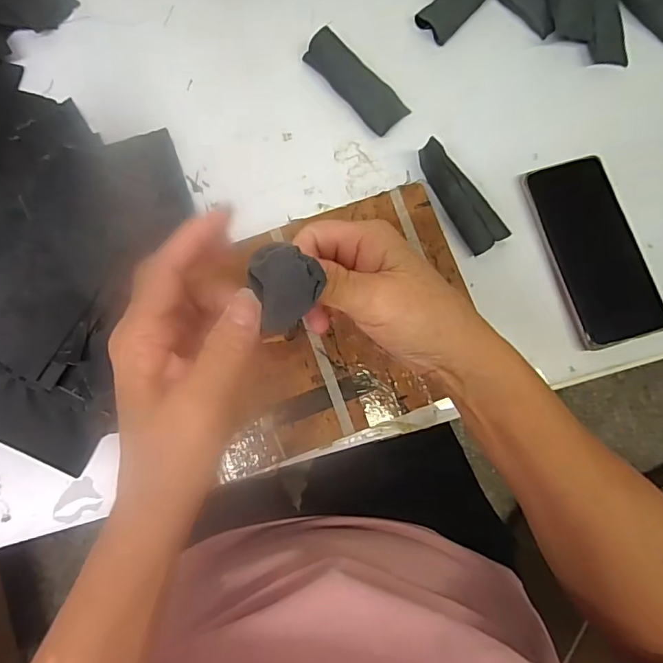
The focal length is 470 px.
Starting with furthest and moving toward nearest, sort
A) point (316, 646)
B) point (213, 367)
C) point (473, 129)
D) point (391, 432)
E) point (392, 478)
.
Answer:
point (392, 478) > point (473, 129) > point (391, 432) > point (316, 646) > point (213, 367)

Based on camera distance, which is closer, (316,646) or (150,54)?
(316,646)

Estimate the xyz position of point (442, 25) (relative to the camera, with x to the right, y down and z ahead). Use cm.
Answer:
(10.2, -28.5, 43.0)

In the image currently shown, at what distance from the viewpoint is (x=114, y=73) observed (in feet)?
1.316

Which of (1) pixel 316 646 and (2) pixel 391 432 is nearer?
(1) pixel 316 646

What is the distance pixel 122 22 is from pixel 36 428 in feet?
1.214

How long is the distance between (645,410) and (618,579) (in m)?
1.158

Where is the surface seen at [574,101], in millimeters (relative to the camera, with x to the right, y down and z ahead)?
(229, -220, 457)

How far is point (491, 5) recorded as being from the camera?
44.7 cm

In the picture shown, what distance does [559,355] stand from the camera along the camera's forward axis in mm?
429

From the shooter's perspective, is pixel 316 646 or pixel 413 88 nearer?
pixel 316 646

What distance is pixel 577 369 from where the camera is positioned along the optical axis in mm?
425

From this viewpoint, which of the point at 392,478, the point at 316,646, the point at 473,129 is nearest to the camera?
the point at 316,646

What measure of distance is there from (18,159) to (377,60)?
33.5 centimetres

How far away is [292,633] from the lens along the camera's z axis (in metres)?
0.271

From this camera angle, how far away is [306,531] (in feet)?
1.298

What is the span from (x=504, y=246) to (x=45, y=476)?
42.2cm

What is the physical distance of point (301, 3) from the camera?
1.418 feet

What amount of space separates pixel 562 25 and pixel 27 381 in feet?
1.857

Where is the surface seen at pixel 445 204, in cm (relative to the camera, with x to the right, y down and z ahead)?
(9.7, -11.0, 41.1)

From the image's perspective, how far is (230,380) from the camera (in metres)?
0.190

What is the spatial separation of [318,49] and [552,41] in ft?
0.746

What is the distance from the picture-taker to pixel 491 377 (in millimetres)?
252
